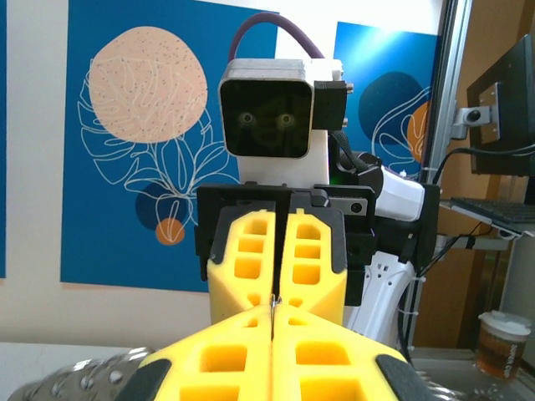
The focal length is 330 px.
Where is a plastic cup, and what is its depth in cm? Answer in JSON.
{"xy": [504, 332], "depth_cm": 71.0}
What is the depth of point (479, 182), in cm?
94.7
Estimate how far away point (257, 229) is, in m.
0.150
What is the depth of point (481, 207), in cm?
64.3
